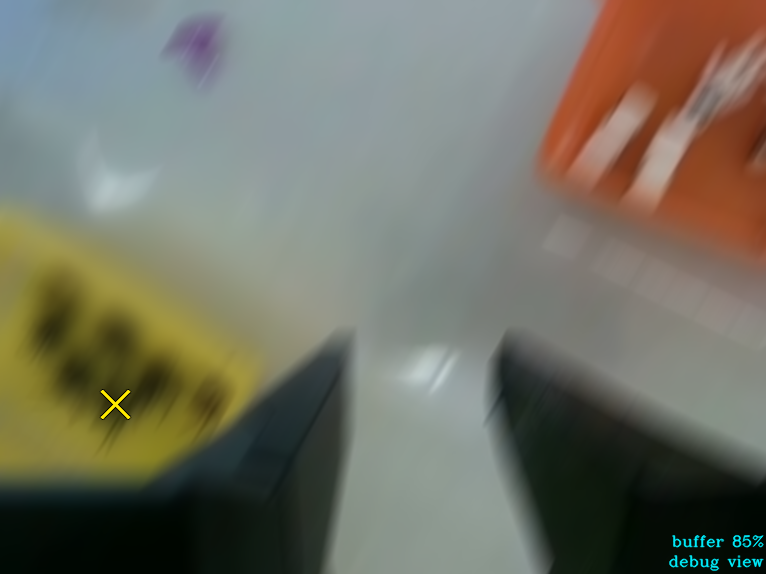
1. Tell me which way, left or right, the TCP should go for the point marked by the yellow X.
left
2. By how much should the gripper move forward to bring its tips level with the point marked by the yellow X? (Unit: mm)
114
